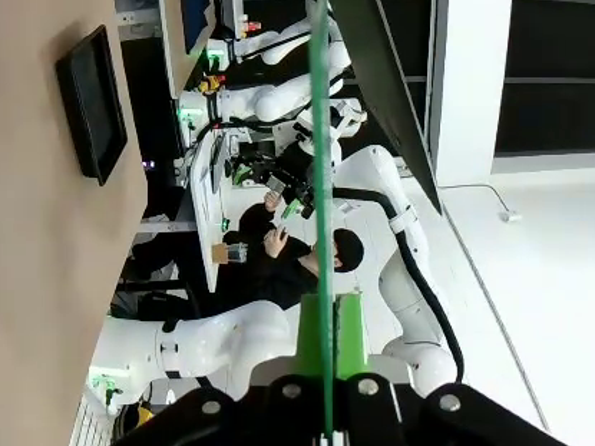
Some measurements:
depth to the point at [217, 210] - 2.40 m
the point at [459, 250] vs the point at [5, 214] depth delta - 3.88 m
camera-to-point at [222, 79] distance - 2.08 m
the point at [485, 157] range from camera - 5.15 m
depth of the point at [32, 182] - 0.52 m
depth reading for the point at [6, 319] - 0.45 m
